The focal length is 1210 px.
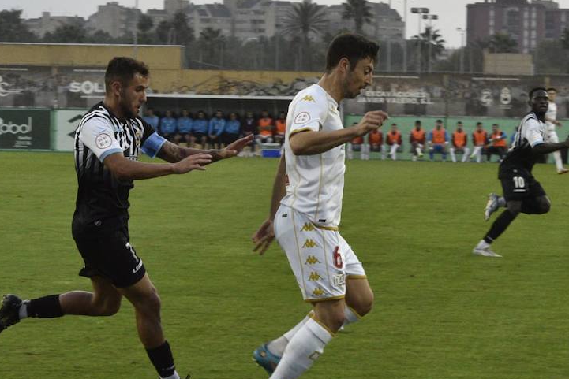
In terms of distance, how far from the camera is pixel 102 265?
712 centimetres

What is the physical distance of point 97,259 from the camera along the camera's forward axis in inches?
280

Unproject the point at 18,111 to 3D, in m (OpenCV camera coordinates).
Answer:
(-9.80, -2.89, 45.11)

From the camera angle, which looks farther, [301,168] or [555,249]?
[555,249]

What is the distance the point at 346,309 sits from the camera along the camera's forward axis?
23.9 feet

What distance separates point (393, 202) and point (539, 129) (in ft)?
28.4

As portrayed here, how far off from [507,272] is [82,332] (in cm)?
569

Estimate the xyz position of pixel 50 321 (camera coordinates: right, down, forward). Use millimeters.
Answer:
(-1923, 1082, 10070)

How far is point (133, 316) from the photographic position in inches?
414

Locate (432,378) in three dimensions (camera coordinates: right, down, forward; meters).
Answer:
(0.97, 1.24, 7.91)

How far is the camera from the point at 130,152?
7.18 meters

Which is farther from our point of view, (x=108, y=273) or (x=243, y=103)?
(x=243, y=103)

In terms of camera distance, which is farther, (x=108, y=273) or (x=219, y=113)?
(x=219, y=113)

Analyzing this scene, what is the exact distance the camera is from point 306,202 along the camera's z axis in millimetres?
6723

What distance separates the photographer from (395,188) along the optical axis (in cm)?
2768

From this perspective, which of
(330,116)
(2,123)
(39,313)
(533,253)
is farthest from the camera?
(2,123)

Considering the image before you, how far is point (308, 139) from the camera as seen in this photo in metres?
6.47

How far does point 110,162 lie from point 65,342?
283cm

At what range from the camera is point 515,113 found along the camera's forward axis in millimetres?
45214

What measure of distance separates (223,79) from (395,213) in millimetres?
34679

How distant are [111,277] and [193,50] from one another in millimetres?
53921

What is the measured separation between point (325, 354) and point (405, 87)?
38.0 meters

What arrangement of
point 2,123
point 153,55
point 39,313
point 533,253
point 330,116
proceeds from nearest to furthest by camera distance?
point 330,116 < point 39,313 < point 533,253 < point 2,123 < point 153,55
